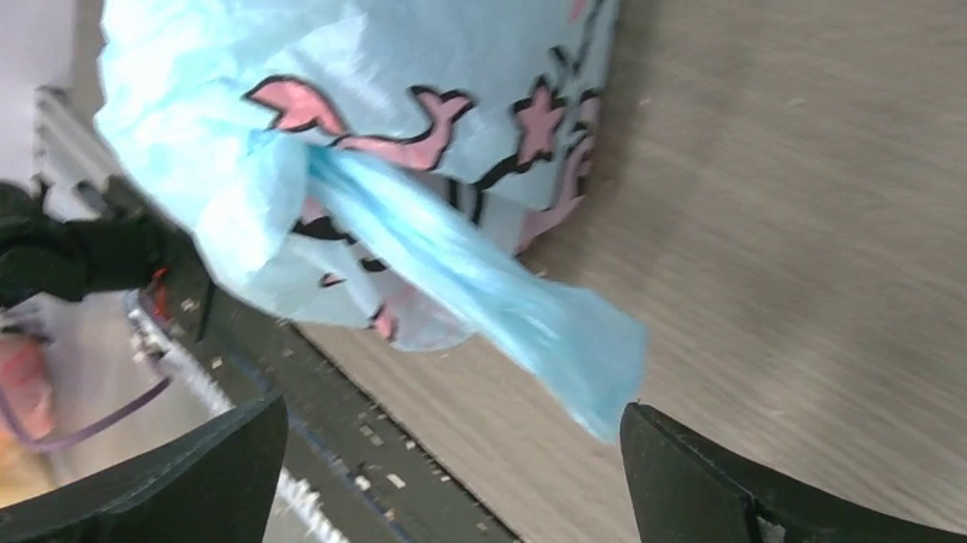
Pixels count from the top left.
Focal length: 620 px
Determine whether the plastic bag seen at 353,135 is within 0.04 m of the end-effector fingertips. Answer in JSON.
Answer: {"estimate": false}
